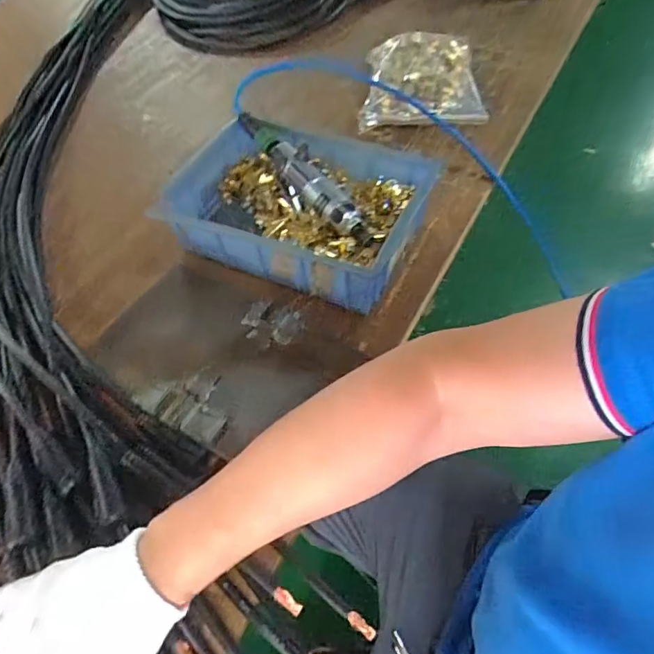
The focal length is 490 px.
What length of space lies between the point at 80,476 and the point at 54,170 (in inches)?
21.50

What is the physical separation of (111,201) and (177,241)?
16.4 centimetres

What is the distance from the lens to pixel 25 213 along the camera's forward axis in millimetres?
700

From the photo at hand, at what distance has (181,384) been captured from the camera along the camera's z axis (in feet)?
1.689

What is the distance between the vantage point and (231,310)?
0.580 m

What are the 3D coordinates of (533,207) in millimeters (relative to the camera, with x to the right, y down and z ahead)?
(755, -433, 1842)

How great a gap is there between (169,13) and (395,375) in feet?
3.324

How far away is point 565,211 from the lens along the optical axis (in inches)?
75.49

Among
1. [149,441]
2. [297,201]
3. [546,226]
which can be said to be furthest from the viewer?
[546,226]

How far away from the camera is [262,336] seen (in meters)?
0.549

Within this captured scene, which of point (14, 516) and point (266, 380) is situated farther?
point (266, 380)

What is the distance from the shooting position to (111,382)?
1.689ft

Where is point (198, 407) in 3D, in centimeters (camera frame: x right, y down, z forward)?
(-13.0, 8.2, 49.4)

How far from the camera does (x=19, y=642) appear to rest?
31.7 centimetres

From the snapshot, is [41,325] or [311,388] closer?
[311,388]

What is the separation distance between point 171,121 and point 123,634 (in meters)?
0.798

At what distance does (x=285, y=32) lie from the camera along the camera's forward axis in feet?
3.213

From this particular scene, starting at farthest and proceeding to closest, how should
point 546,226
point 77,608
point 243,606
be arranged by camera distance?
point 546,226 → point 243,606 → point 77,608

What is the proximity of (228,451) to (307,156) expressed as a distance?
38.7 cm

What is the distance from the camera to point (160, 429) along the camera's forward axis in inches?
18.87

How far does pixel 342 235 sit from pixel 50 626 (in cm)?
46.2

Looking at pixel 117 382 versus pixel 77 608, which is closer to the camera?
pixel 77 608

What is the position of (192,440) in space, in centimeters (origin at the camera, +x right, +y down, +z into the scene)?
(-13.2, 11.2, 47.6)
